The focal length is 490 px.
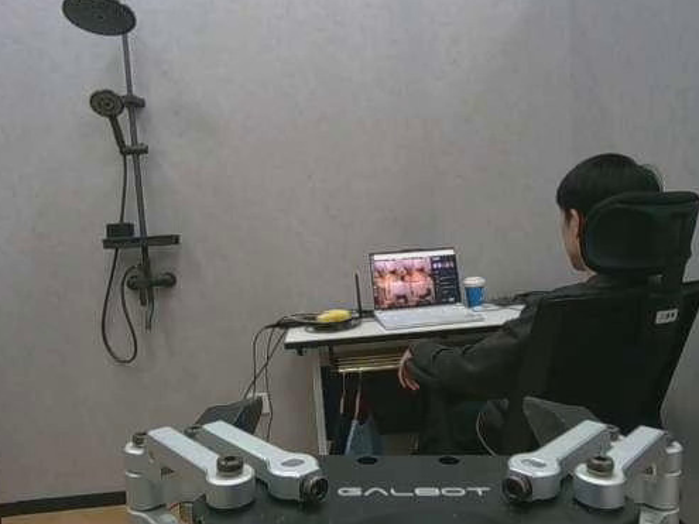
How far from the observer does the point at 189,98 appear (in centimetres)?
186.8

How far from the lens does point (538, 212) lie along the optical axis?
6.413 ft

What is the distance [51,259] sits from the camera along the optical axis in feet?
6.184

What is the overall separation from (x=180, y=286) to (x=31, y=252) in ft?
1.826

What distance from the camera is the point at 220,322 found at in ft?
6.320

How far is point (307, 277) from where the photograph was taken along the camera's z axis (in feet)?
6.324

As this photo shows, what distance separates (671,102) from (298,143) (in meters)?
1.257

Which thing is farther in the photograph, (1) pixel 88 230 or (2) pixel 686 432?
(1) pixel 88 230

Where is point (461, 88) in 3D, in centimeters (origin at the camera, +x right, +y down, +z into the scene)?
(44.6, -68.9, 191.2)

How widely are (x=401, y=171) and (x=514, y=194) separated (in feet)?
1.537

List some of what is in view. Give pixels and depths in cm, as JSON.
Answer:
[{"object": "counter", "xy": [367, 328], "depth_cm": 163.2}]

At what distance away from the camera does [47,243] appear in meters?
1.880

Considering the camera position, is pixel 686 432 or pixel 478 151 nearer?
pixel 686 432

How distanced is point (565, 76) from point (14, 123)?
2.120 meters

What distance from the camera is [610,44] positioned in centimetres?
168.2

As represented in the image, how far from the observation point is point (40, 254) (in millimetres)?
1882

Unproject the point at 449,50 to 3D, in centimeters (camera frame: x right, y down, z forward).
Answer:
(39.9, -83.6, 190.1)
